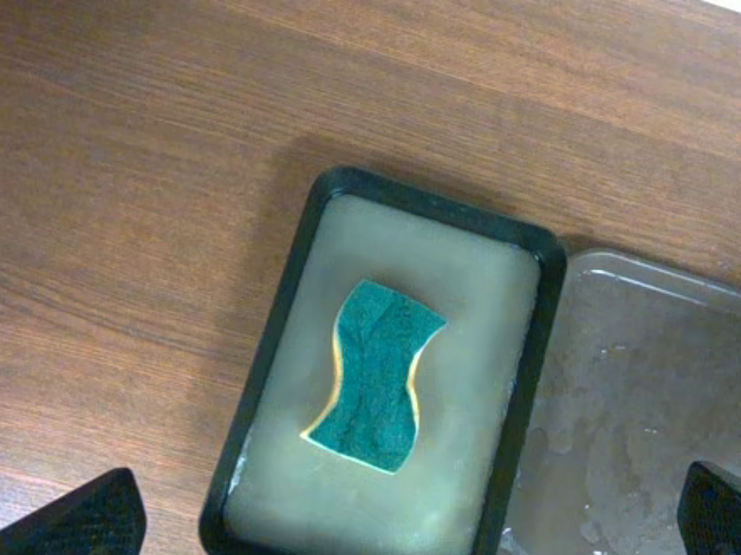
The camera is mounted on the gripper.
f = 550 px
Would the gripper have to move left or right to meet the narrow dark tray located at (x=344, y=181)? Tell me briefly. To grasp the narrow dark tray located at (x=344, y=181), the jaws have to slide left.
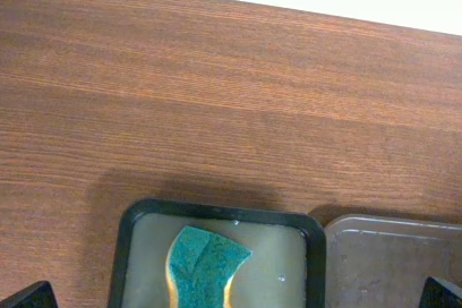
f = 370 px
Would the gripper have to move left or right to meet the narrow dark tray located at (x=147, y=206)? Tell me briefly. To grasp the narrow dark tray located at (x=147, y=206), the jaws have to slide left.
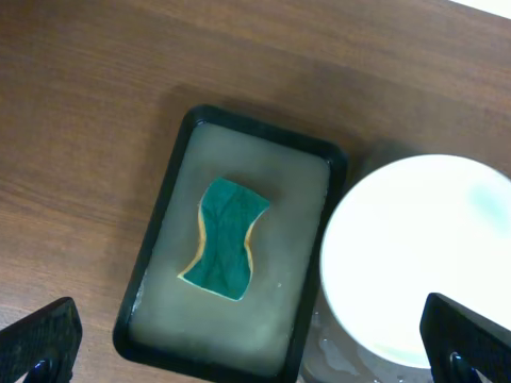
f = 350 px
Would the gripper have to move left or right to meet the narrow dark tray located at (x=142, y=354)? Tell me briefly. To grasp the narrow dark tray located at (x=142, y=354), the jaws have to slide left.
